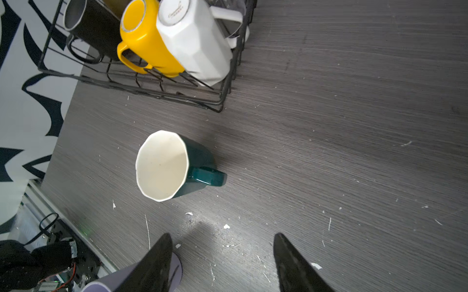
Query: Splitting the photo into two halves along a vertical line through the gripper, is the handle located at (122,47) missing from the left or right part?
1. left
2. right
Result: 2.
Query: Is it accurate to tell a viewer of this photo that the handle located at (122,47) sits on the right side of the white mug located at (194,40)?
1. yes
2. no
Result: 2.
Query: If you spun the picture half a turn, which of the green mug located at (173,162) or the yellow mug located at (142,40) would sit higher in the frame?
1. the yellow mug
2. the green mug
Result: 2.
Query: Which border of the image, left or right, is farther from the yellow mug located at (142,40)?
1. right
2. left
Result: 1.
